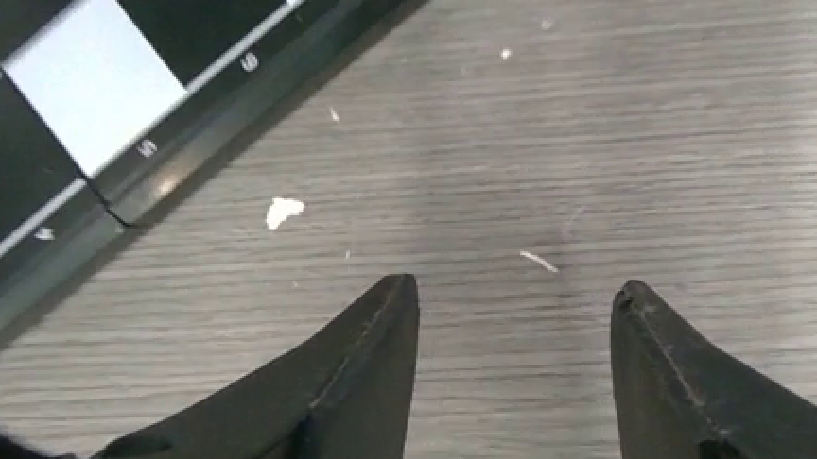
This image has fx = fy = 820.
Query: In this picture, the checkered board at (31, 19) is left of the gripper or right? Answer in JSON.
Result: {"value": "left"}
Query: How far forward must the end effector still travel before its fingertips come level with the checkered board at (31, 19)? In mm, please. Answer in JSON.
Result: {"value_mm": 72}
